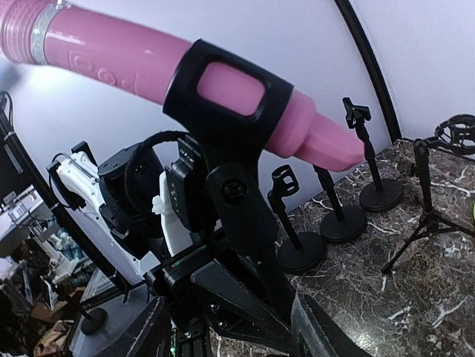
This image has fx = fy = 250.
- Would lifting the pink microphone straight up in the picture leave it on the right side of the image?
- No
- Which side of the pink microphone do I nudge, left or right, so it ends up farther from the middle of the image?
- Right
